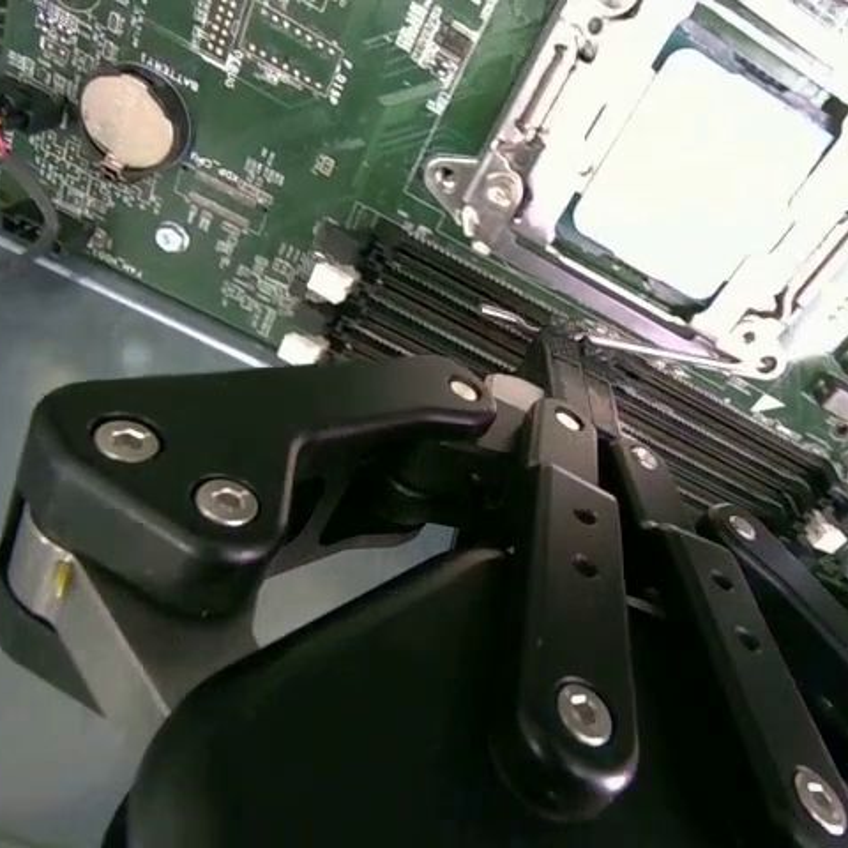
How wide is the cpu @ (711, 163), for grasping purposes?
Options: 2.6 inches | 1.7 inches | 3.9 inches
1.7 inches
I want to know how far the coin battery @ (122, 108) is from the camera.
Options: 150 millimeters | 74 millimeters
150 millimeters
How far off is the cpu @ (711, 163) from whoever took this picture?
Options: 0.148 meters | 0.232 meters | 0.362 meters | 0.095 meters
0.148 meters
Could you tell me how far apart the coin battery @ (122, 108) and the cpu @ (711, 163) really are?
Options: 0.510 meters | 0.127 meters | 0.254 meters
0.127 meters
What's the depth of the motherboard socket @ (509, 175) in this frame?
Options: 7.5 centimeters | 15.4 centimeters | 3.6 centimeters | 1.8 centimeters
15.4 centimeters
